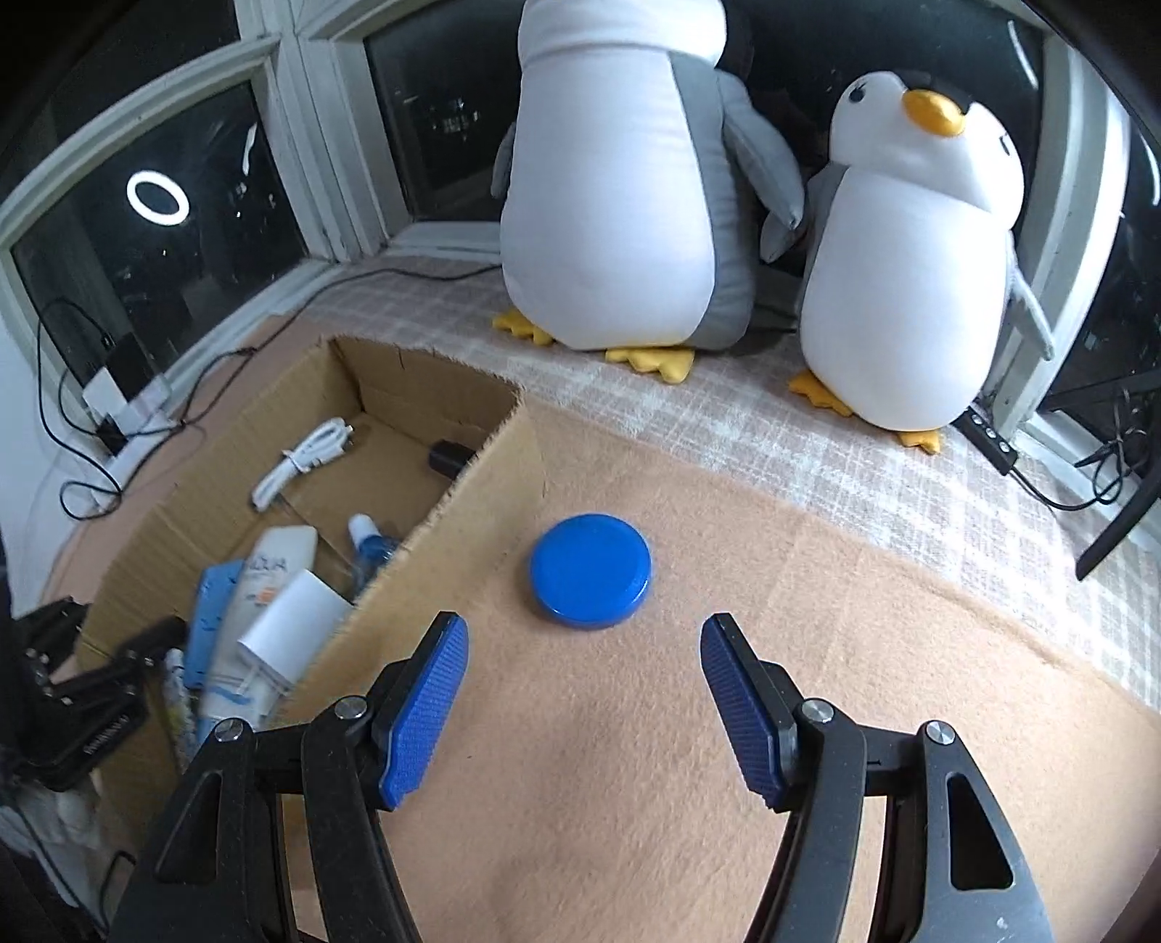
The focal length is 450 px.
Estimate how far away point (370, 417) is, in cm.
26.2
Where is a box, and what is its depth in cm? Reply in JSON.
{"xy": [464, 521], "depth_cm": 15.2}
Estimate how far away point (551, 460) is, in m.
0.232
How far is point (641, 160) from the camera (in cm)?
17.5
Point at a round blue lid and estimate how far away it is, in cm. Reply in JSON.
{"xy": [588, 569], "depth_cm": 18.0}
